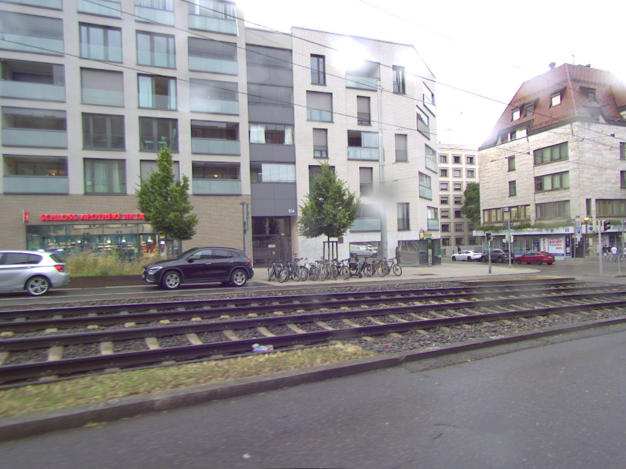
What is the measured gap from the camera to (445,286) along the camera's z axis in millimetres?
14556

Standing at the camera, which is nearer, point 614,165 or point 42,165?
point 42,165

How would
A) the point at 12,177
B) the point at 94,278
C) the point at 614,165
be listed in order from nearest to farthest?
1. the point at 94,278
2. the point at 12,177
3. the point at 614,165

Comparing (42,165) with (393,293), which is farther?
(42,165)

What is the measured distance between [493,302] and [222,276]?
1010 cm

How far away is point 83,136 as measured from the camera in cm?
2529

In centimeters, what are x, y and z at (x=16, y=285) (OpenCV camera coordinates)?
(-941, 154, 1210)

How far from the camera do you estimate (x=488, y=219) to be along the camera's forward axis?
5385 cm

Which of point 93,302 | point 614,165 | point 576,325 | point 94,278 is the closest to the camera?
point 576,325

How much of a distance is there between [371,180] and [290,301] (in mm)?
24404

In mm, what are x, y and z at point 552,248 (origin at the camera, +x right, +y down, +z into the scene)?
(27855, 1606, 45194)

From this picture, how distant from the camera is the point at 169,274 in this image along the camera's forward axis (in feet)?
48.0

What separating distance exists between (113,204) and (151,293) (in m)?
16.1

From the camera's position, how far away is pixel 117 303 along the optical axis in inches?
359

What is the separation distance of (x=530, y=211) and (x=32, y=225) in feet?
170

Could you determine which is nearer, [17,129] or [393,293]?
[393,293]

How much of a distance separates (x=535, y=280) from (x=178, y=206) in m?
17.7

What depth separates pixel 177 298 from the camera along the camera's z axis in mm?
9693

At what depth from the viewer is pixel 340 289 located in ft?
40.2

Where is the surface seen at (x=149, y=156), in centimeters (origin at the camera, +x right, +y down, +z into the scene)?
(-1130, -514, 2646)

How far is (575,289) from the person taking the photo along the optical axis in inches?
585

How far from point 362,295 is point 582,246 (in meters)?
42.9

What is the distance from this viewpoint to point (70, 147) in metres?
24.8
